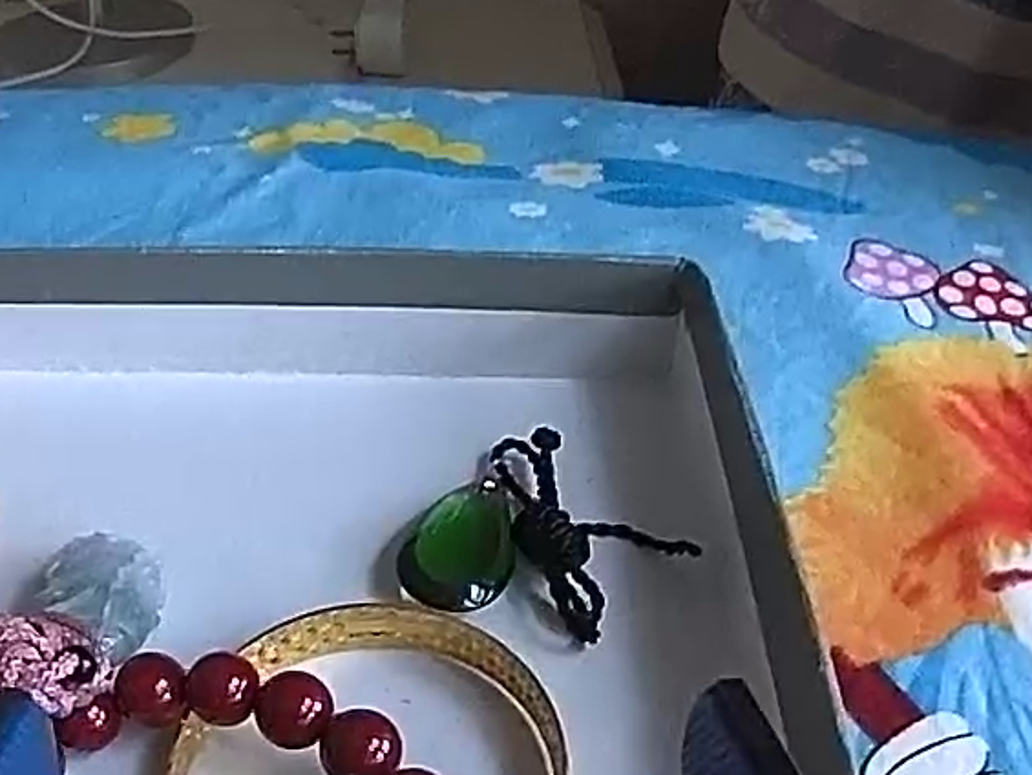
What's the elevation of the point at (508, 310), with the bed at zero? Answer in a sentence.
The point at (508, 310) is 1.8 centimetres above the bed.
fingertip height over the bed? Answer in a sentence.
To bring its tips level with the bed, the hand must descend 4.7 centimetres.
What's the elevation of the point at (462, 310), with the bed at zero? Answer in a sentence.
Measured up from the bed, the point at (462, 310) is at 1.7 centimetres.
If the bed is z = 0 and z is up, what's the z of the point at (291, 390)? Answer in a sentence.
Relative to the bed, the height of the point at (291, 390) is 0.0 centimetres.
